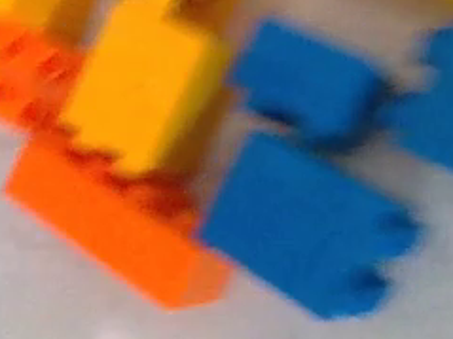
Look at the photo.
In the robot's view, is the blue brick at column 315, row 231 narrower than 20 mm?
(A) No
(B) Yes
A
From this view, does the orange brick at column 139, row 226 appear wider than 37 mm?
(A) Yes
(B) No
B
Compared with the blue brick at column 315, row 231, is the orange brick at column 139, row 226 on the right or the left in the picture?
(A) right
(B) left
B
